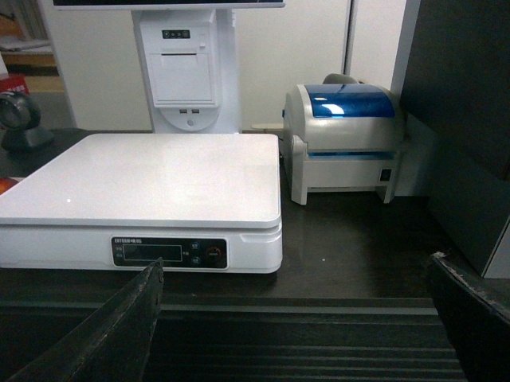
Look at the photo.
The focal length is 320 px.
The distance from the fingertips to the scale seen at (205, 224) is 26.1 cm.
